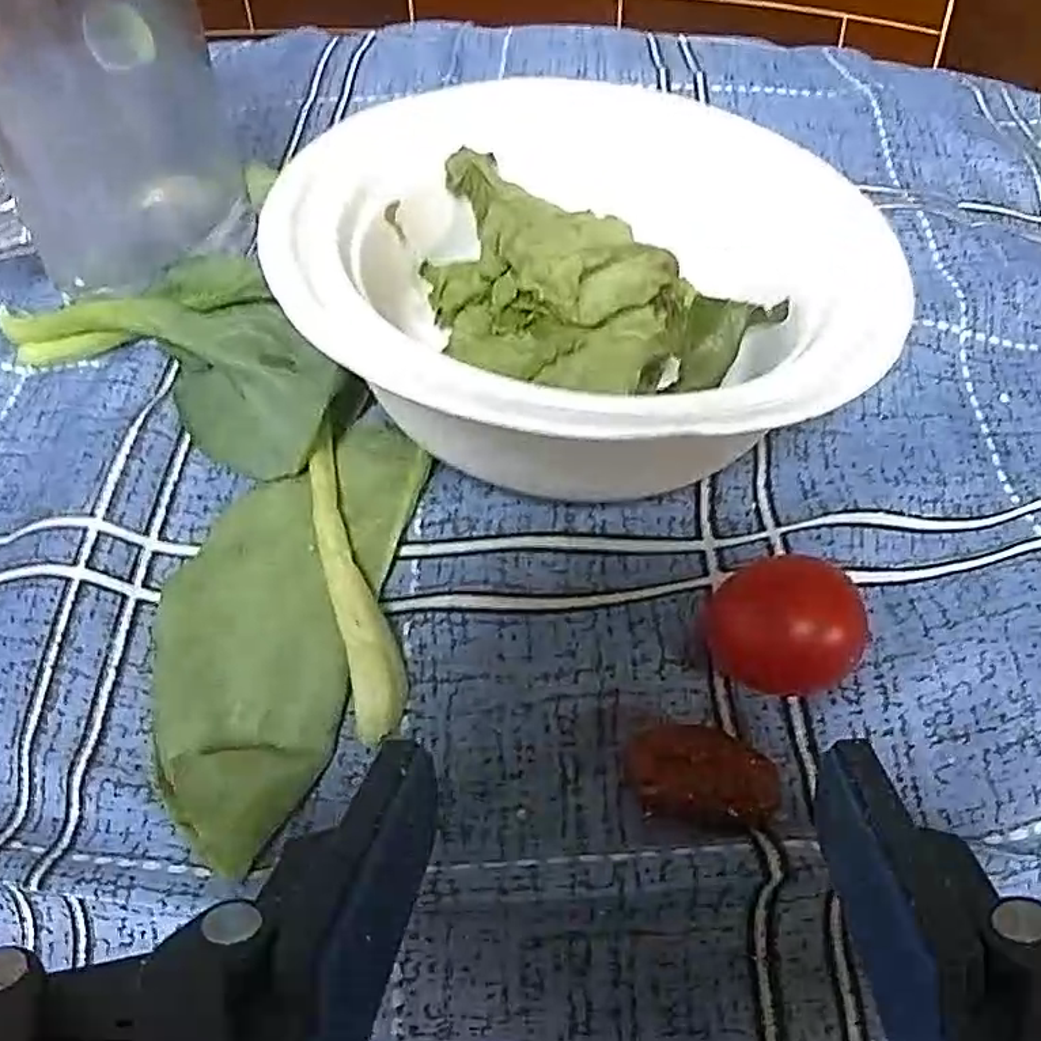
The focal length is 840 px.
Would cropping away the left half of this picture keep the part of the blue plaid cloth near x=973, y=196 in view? yes
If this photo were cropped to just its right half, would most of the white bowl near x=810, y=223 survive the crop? yes
